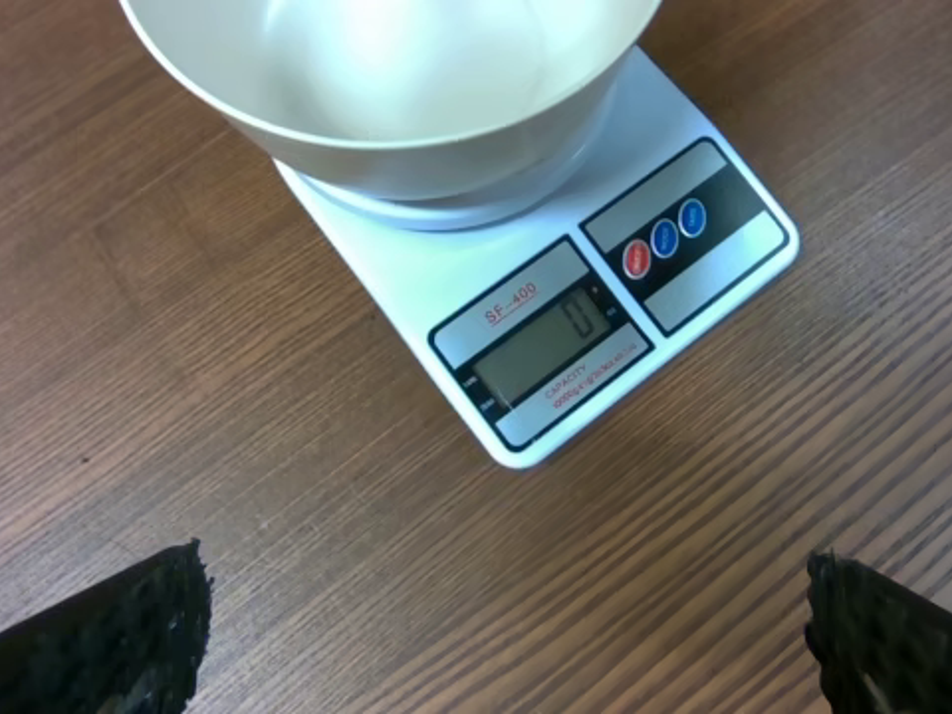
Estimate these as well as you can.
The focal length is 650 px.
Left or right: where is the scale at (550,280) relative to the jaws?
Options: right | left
right
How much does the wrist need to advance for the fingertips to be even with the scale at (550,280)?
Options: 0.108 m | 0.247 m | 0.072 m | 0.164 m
0.164 m
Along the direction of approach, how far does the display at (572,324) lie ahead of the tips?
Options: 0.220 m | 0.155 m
0.155 m
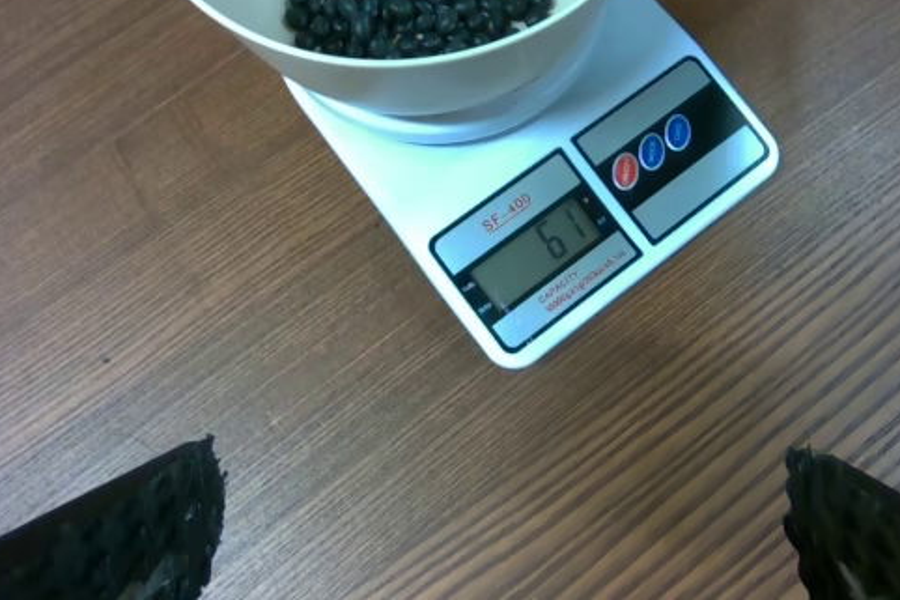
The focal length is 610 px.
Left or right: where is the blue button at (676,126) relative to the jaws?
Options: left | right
right
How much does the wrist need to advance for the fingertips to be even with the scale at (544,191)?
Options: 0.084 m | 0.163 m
0.163 m
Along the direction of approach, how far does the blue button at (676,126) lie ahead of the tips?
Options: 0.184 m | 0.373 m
0.184 m
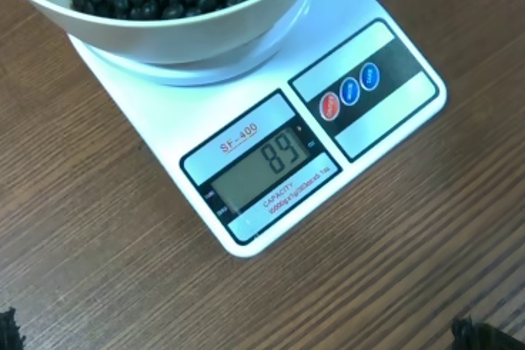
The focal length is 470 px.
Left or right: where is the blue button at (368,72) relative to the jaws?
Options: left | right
right
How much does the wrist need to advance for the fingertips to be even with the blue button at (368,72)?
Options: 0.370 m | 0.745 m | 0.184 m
0.184 m
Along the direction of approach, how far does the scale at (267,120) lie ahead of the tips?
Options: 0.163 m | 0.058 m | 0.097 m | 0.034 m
0.163 m
